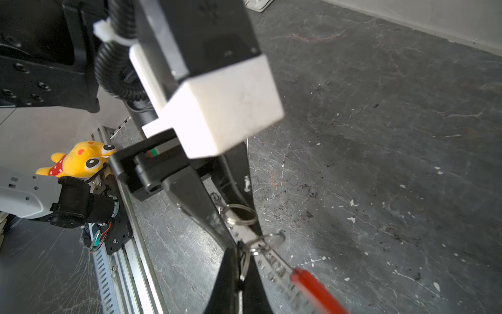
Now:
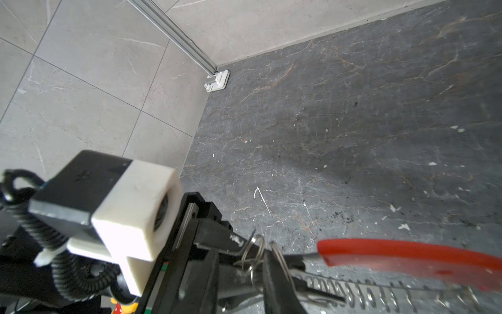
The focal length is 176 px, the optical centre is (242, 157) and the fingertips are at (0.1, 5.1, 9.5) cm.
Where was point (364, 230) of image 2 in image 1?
[319, 208]
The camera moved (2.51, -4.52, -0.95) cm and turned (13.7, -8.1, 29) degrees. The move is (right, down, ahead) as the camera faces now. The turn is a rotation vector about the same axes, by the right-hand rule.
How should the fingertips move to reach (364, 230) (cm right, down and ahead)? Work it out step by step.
Same point in image 1: (319, 208)
Lens distortion: small
Corrected for the turn = (319, 208) rotated by (-13.7, 8.1, -29) degrees = (387, 202)
Disparity in y = 202 − 230 = -28 px
Pixels from centre = 202 − 157 = 45 px
Depth = (focal length × move down − pixels from centre × move ahead) ÷ disparity = (176 × (-4.52) − 45 × (-0.95)) ÷ (-28) = (-795.52 − (-42.75)) ÷ (-28) = -752.77 ÷ (-28) = 26.9 cm
Right of the camera ≈ 18.8 cm
Down from the camera ≈ 10.5 cm
From the fingertips = (right, down, depth) − fingertips = (18.8, 10.5, 26.9) − (0.1, 5.1, 9.5) = (18.7, 5.4, 17.4) cm
Would the fingertips close on that exact spot? no
